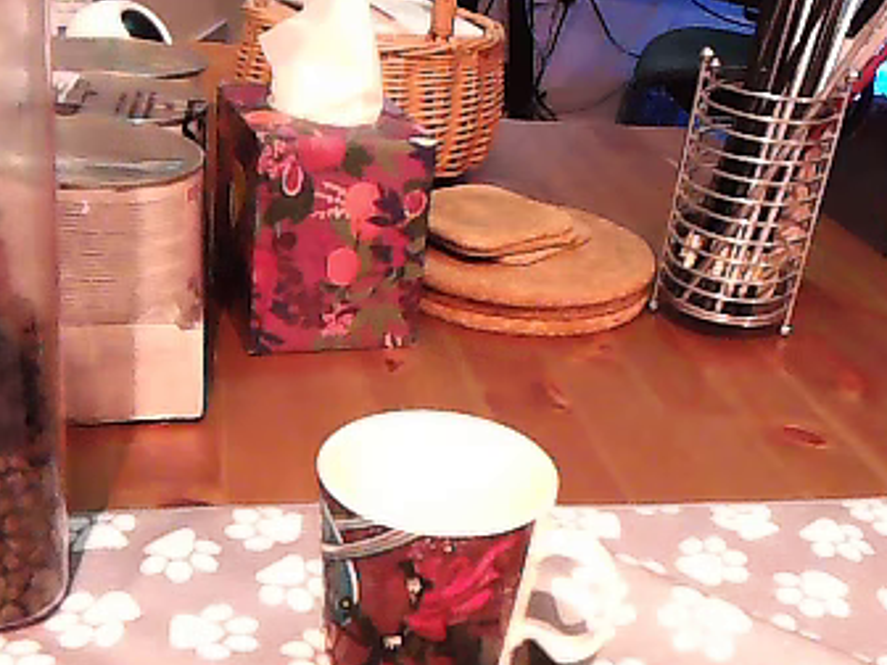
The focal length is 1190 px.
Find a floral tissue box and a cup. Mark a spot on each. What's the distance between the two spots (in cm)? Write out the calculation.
Floral tissue box: at (320, 204), depth ≈ 61.9 cm
Cup: at (436, 497), depth ≈ 44.7 cm
Difference across the image ≈ 15.4 cm
Depth difference = 61.9 - 44.7 = 17.2 cm
Straight-line distance = √(difference across the image² + depth difference²) = √(15.4² + 17.2²) = 23.1 cm
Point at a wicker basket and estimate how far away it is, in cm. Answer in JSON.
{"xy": [442, 75], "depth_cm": 83.2}
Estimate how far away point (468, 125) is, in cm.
87.5
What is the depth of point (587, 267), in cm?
72.9
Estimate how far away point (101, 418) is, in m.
0.569
